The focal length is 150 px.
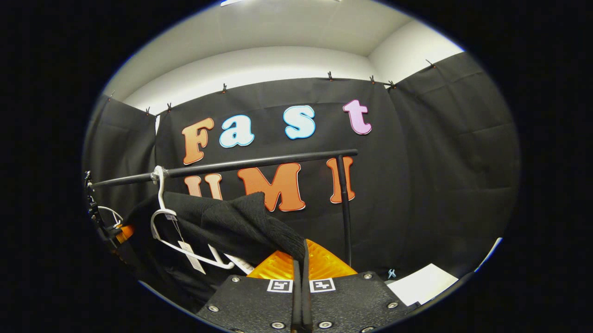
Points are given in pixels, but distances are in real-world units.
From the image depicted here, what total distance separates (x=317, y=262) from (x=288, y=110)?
0.98 metres

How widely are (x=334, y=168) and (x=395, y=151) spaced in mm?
561

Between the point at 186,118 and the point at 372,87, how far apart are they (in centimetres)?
162.8

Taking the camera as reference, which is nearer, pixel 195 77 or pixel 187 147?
pixel 187 147

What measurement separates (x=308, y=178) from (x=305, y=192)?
0.302 feet

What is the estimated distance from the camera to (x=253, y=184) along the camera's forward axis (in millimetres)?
834

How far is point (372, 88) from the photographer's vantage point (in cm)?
101.6

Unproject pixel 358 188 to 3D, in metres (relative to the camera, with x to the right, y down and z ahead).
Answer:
(0.400, 0.137, 0.902)

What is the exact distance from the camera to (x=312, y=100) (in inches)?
37.03

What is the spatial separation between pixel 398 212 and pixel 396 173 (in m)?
0.35

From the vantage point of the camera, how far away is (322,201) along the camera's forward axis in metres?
0.87

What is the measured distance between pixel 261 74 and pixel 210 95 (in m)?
0.50

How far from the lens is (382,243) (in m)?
0.89

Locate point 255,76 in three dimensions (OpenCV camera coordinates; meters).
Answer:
(-0.381, -0.950, 1.014)

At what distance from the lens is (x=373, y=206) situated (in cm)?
90.0

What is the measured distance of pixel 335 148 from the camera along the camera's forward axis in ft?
2.97

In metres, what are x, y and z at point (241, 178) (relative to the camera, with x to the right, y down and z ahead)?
(-0.335, 0.055, 0.830)

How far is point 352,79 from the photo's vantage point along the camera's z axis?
1009mm

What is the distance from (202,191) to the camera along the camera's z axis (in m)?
0.81
